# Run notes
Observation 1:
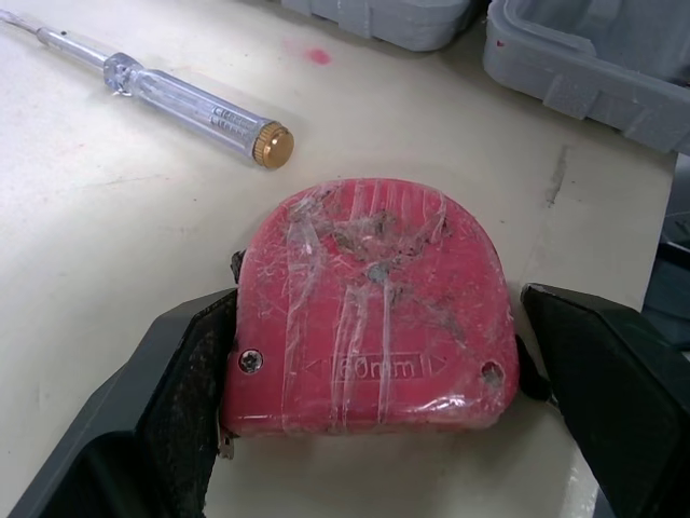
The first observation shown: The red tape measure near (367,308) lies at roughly 8.1 centimetres from the camera.
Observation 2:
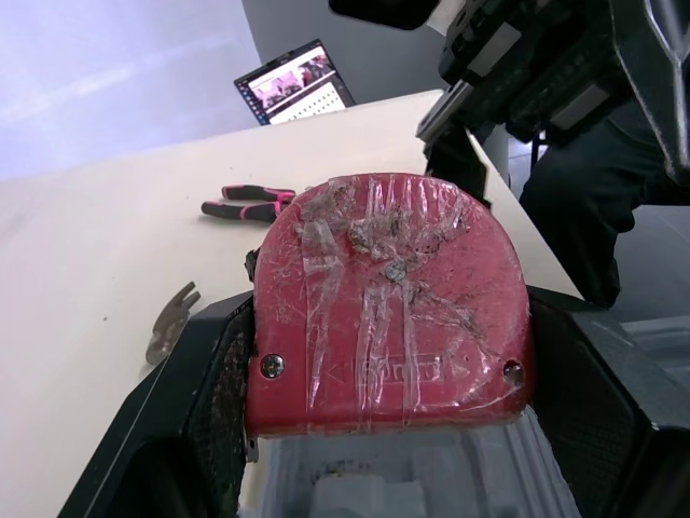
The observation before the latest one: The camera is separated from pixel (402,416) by 7.2 centimetres.
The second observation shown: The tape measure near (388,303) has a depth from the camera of 8.7 centimetres.
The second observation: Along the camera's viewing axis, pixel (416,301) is 8.7 centimetres out.
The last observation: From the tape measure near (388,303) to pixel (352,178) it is 3.4 centimetres.
